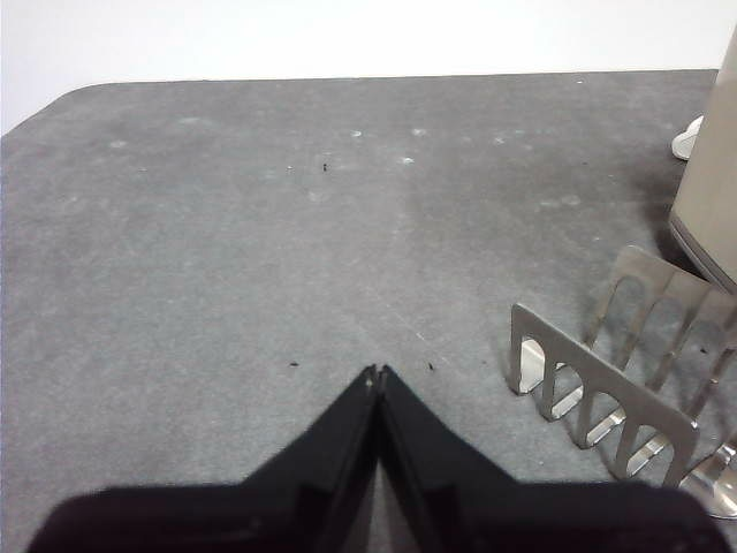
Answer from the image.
From the look of it, the surface at (641, 52) is 27.7 inches from the camera.
From the look of it, the surface at (274, 22) is 26.5 inches from the camera.
From the look of it, the surface at (189, 302) is 12.8 inches from the camera.
